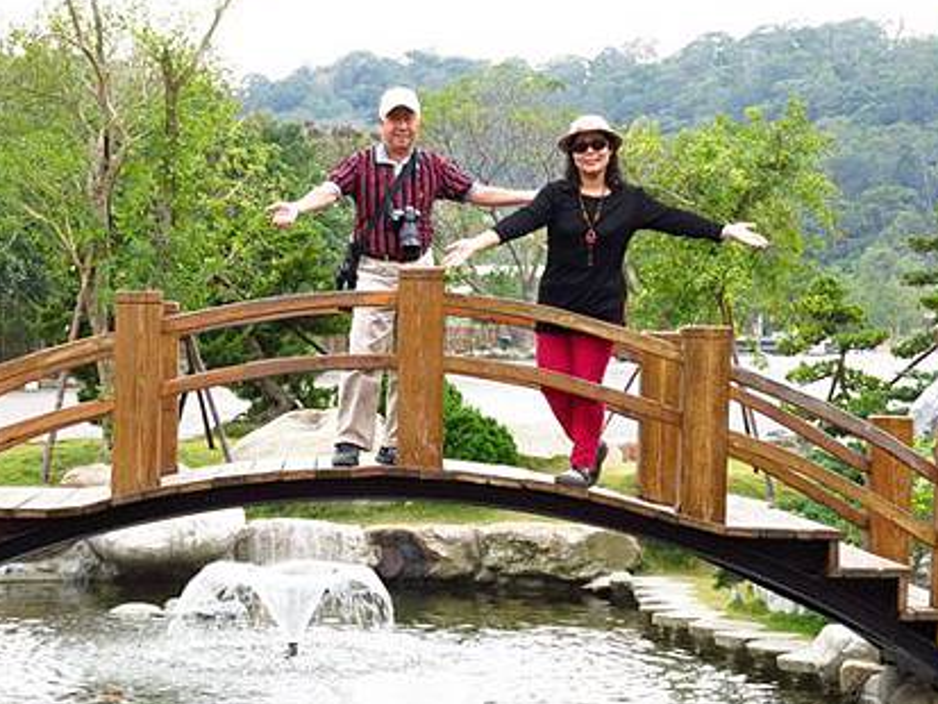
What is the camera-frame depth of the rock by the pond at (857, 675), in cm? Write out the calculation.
Opposite edges: (839, 670), (881, 670)
Real size parallel to the image plane ~ 24.2 cm
Size in the image = 881 - 839 = 42 px
Focal length ~ 2040 px
Distance from the camera = focal length * real size / size in the image = 2040 * 24.2 / 42 = 1175.4 cm
